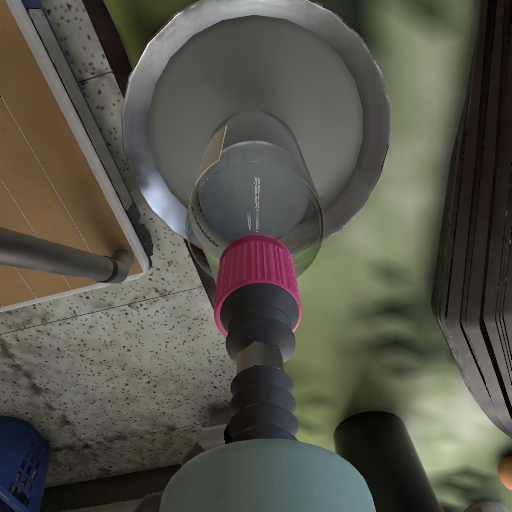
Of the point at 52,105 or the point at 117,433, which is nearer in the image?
the point at 52,105

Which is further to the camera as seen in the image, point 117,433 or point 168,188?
point 117,433

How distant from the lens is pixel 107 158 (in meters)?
0.85

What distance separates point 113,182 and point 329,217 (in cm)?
65.9

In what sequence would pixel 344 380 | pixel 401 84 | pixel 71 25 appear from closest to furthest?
pixel 401 84
pixel 344 380
pixel 71 25

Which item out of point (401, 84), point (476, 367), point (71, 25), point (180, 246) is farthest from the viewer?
point (180, 246)

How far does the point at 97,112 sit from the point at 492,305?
86.7 cm

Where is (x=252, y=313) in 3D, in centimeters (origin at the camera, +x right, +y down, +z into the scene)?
(-0.1, 1.6, 11.3)

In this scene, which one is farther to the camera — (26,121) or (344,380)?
(26,121)

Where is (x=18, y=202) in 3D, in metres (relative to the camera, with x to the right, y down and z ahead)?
(-0.510, -0.115, 0.848)

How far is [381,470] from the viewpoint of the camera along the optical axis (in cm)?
40.4

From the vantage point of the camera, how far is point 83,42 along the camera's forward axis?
818 millimetres

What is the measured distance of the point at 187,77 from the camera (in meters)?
0.28

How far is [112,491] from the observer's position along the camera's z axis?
157.1 centimetres

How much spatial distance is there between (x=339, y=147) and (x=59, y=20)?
0.78m

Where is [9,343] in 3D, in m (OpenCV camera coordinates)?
(-0.778, 0.276, 1.247)

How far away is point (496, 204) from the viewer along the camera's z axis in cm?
30.0

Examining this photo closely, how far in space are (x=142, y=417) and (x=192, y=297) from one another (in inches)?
23.23

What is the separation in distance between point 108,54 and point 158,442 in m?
1.50

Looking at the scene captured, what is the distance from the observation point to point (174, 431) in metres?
1.49

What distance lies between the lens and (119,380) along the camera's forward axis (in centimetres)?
133.9

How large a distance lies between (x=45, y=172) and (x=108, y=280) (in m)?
0.26

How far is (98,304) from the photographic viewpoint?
3.840 feet
